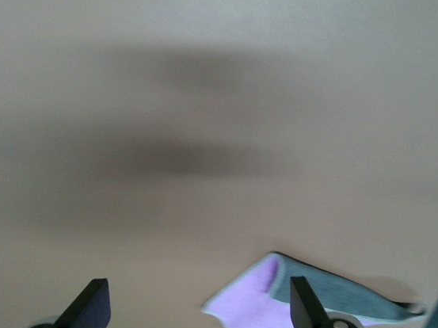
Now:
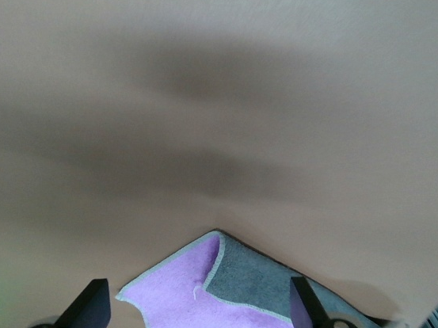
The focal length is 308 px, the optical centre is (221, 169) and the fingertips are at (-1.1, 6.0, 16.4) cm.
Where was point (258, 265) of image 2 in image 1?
[308, 273]
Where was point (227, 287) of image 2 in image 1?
[287, 292]
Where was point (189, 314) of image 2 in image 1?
[259, 317]
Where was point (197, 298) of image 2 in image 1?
[264, 304]
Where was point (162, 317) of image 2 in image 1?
[239, 322]
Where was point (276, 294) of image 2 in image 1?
[325, 294]
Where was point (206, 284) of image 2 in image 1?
[270, 292]
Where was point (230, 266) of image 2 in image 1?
[287, 277]
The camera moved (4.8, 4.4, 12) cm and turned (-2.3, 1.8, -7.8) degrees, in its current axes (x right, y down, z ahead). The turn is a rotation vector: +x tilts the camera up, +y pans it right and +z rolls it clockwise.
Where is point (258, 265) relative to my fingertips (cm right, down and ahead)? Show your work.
In image 1: (308, 273)
Lens distortion: small
Corrected for the turn = (308, 273) rotated by (2.3, -1.8, 7.8) degrees = (283, 269)
Disparity in x = 283 - 258 = 25 px
Pixels from centre = 283 - 221 = 62 px
Depth = (focal length * move right - pixels from centre * move ahead) / disparity = (308 * 4.8 - 62 * 12) / 25 = (1478.4 - 744) / 25 = 734.4 / 25 = 29.4 cm
Right of the camera = (x - centre x) * depth / focal length = (258 - 221) * 29.4 / 308 = 3.5 cm
Down from the camera = (y - centre y) * depth / focal length = (265 - 169) * 29.4 / 308 = 9.2 cm
From the fingertips = (right, down, depth) - fingertips = (3.5, 9.2, 29.4) - (-1.1, 6.0, 16.4) = (4.6, 3.2, 13.0) cm
Between the fingers? no
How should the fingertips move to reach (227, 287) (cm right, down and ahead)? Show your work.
In image 1: (287, 292)
Lens distortion: small
Corrected for the turn = (287, 292) rotated by (2.3, -1.8, 7.8) degrees = (260, 284)
Disparity in x = 260 - 227 = 33 px
Pixels from centre = 260 - 221 = 39 px
Depth = (focal length * move right - pixels from centre * move ahead) / disparity = (308 * 4.8 - 39 * 12) / 33 = (1478.4 - 468) / 33 = 1010.4 / 33 = 30.6 cm
Right of the camera = (x - centre x) * depth / focal length = (227 - 221) * 30.6 / 308 = 0.6 cm
Down from the camera = (y - centre y) * depth / focal length = (287 - 169) * 30.6 / 308 = 11.7 cm
From the fingertips = (right, down, depth) - fingertips = (0.6, 11.7, 30.6) - (-1.1, 6.0, 16.4) = (1.7, 5.7, 14.2) cm
Between the fingers? no
